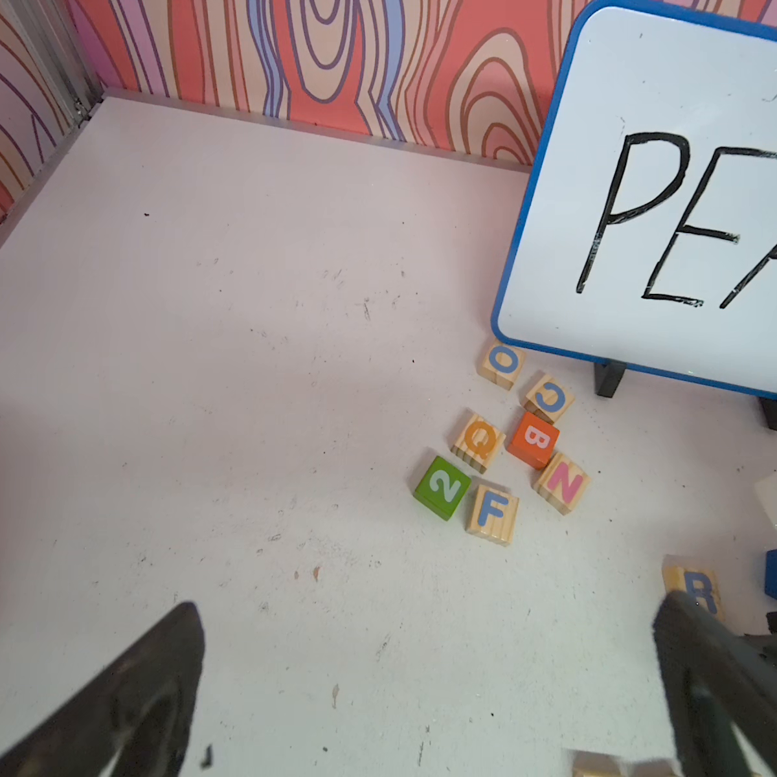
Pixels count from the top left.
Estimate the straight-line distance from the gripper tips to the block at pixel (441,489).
0.207m
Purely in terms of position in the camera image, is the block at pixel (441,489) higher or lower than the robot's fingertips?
higher
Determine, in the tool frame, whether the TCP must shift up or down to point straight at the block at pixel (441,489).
down
